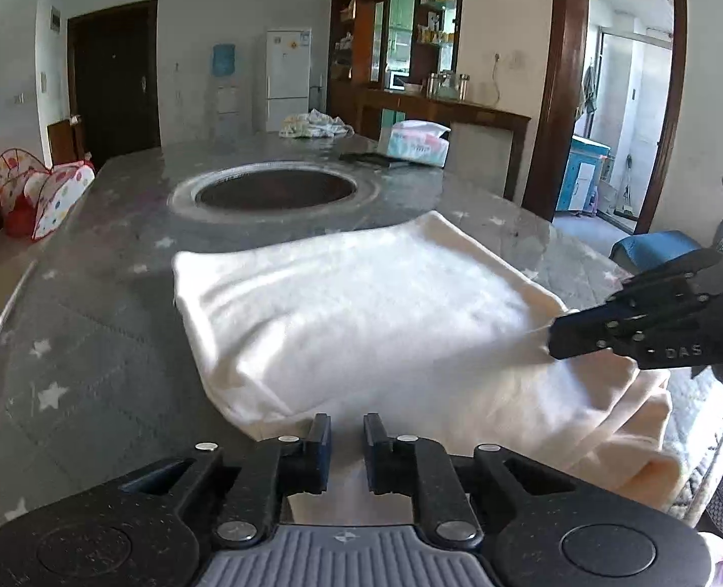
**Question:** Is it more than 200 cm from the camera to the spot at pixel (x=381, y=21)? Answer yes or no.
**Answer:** Yes

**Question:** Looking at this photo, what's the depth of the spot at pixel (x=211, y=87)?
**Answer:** 354.5 cm

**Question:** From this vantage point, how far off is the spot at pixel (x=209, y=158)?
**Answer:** 71.8 cm

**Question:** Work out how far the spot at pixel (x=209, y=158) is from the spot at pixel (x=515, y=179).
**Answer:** 203.3 cm

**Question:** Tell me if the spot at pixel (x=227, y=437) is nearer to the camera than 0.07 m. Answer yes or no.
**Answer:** No

